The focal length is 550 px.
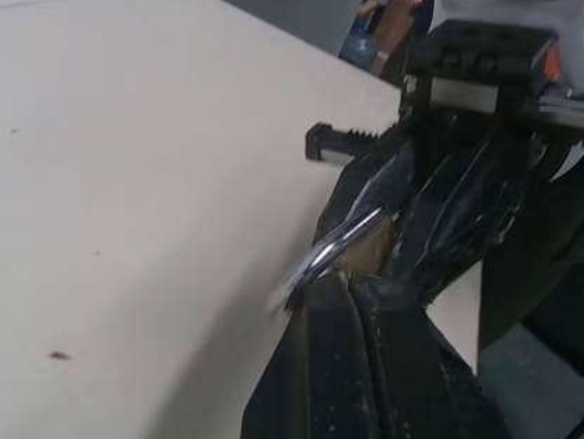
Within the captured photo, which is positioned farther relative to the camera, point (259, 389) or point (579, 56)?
point (579, 56)

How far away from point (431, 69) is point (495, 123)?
0.87 inches

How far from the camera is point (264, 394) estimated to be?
6.8cm

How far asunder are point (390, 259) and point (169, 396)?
0.372 ft

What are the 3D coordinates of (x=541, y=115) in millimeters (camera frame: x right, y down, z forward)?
(64, -27, 140)

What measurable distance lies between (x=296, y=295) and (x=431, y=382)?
3.3 centimetres

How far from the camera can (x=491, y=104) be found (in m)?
0.14

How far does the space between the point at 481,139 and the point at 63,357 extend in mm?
150

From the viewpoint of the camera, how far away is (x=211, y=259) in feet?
0.84

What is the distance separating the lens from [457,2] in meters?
0.14

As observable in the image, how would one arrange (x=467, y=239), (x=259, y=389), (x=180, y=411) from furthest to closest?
1. (x=180, y=411)
2. (x=467, y=239)
3. (x=259, y=389)

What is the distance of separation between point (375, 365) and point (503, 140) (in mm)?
95

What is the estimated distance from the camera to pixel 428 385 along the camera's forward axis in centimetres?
6.4

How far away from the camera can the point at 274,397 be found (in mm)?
66

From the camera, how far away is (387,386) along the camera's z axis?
6.4cm

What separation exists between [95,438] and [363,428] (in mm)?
135

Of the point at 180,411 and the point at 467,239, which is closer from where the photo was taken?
the point at 467,239

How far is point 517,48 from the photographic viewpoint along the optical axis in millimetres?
140

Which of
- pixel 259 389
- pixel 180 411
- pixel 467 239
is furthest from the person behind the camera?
pixel 180 411

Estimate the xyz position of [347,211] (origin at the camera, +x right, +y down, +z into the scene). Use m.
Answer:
(0.011, -0.002, 0.112)

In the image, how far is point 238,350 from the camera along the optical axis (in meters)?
0.22

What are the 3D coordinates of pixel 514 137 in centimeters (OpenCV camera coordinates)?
(5.8, -2.1, 14.3)

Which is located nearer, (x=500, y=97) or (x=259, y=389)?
(x=259, y=389)
